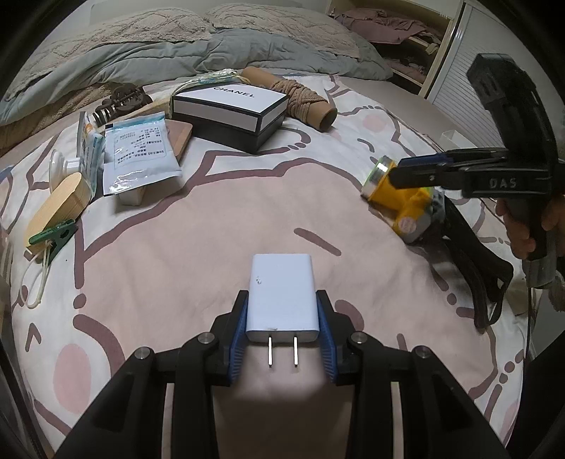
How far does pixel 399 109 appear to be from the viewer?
0.519 m

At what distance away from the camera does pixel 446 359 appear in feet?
0.355

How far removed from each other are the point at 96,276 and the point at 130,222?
0.050 meters

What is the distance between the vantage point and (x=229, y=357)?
71 mm

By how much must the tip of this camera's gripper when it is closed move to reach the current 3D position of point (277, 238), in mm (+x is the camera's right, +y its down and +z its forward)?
(-2, -38, 20)

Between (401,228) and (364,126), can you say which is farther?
(364,126)

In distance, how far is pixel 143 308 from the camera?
0.348ft

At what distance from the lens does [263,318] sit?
0.316 ft

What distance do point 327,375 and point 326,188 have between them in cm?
15.3

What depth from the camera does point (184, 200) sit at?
0.522ft

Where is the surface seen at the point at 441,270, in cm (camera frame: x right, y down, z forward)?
(14.7, 2.6, 15.9)

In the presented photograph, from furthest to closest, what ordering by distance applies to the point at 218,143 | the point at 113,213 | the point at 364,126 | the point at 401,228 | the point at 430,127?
the point at 430,127, the point at 364,126, the point at 218,143, the point at 401,228, the point at 113,213

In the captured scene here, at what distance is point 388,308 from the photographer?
129 millimetres

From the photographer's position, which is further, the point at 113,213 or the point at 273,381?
the point at 113,213

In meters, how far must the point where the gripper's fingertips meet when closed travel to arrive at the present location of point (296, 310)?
0.033

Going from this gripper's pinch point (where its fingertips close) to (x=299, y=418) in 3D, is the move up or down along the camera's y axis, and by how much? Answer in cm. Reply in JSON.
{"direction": "down", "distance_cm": 5.6}

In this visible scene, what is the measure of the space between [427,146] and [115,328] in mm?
499

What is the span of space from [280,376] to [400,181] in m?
0.160

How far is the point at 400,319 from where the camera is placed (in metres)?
0.126

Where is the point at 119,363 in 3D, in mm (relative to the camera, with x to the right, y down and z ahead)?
(-90, 68, 82)

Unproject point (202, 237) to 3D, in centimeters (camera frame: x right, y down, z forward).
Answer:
(-5.3, -0.3, 14.1)

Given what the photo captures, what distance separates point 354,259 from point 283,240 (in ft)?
0.172

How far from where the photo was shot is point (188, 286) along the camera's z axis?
120mm

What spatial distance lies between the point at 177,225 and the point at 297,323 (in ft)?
0.355

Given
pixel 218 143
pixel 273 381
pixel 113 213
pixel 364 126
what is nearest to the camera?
pixel 273 381

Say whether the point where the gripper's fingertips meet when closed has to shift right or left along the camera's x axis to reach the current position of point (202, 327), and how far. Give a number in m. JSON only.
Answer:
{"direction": "left", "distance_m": 0.043}

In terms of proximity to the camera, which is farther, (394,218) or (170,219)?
(394,218)
